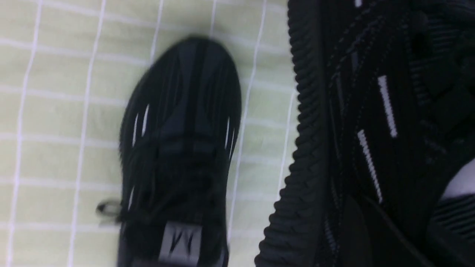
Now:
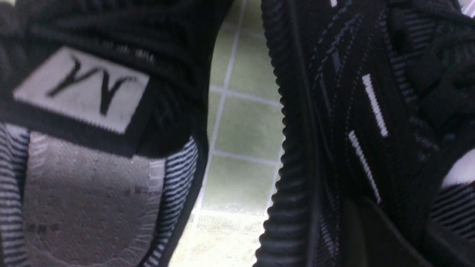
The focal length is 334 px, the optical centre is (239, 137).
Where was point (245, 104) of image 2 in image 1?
[246, 203]
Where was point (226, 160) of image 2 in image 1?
[238, 239]
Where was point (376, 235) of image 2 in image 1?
on the gripper
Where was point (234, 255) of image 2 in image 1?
out of view
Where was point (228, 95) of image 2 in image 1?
[235, 199]
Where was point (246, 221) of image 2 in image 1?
out of view
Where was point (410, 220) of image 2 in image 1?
on the gripper
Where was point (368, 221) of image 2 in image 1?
on the gripper
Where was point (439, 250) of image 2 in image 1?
on the gripper
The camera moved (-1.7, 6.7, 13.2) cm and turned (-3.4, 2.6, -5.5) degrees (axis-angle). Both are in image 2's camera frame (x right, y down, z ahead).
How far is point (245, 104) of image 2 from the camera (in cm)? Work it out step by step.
Match in image 1: (246, 203)
Lens distortion: small
Without the rotation = (246, 203) rotated by (3.4, -2.6, 5.5) degrees = (226, 182)
Disparity in y = 182 - 104 = 78 px
Pixels from centre = 182 - 137 = 45 px
Depth = (focal length * move down - pixels from centre * move ahead) / disparity = (334 * 6.7 - 45 * 13.2) / 78 = (2237.8 - 594) / 78 = 1643.8 / 78 = 21.1 cm
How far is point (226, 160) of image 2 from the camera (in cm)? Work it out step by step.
Match in image 1: (238, 239)
Lens distortion: small
Without the rotation = (238, 239) rotated by (3.4, -2.6, 5.5) degrees = (214, 217)
Disparity in y = 217 - 160 = 57 px
Pixels from centre = 217 - 137 = 80 px
Depth = (focal length * move down - pixels from centre * move ahead) / disparity = (334 * 6.7 - 80 * 13.2) / 57 = (2237.8 - 1056) / 57 = 1181.8 / 57 = 20.7 cm
